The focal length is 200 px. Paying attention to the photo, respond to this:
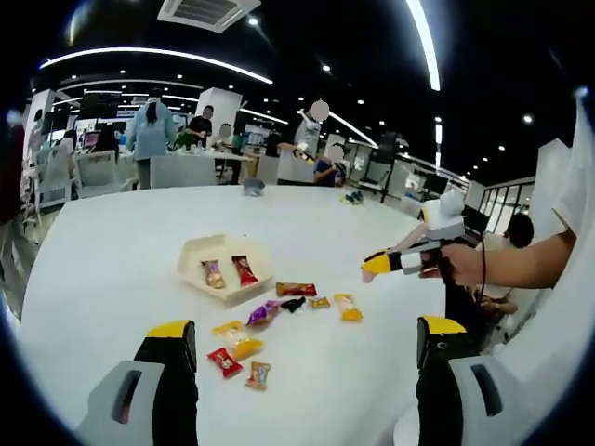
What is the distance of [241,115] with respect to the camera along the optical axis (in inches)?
130.69

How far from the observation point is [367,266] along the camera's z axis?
1.003 feet

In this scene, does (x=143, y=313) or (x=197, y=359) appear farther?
(x=143, y=313)

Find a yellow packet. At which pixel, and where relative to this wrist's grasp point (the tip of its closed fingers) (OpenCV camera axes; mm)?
[237,338], offset (-90, 103, 112)

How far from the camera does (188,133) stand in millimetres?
2435

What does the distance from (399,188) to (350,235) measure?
5.72m

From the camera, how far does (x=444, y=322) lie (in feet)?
0.27

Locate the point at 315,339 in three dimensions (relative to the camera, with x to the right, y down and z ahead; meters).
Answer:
(0.021, 0.183, 0.292)

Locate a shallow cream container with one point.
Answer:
(198,251)

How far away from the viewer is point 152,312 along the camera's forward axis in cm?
23.3

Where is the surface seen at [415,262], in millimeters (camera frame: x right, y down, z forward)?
(172, 50, 265)

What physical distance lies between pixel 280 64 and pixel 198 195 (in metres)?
3.94

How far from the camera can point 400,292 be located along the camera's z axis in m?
0.48

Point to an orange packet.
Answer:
(258, 374)

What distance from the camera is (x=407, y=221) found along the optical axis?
4.693 ft

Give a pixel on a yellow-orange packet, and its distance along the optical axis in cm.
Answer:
[349, 307], 36.5 cm

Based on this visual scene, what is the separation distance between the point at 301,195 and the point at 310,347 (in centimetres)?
105.9

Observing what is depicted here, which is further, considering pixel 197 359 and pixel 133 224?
pixel 133 224

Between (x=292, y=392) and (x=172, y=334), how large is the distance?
209 mm

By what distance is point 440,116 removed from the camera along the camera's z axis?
2973mm

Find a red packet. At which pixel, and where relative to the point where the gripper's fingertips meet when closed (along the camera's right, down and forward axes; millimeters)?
[223, 363], offset (-101, 124, 74)

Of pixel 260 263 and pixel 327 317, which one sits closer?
pixel 327 317
